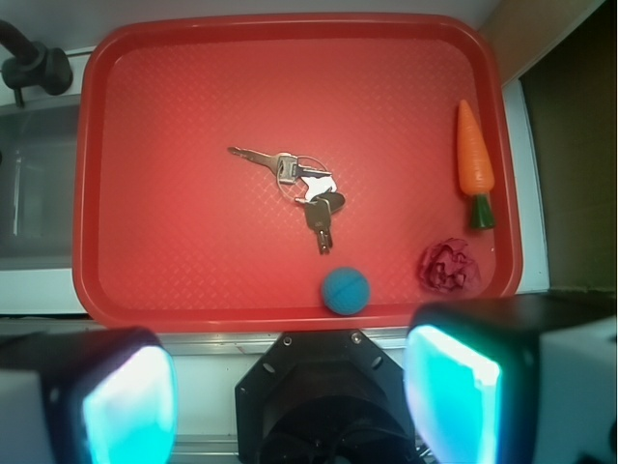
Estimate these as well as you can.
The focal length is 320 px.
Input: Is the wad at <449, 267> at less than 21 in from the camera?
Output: Yes
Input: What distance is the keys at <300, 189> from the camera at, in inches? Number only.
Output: 11.8
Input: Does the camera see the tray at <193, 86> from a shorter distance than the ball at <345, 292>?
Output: No
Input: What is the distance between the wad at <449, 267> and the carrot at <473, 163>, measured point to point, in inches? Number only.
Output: 4.0
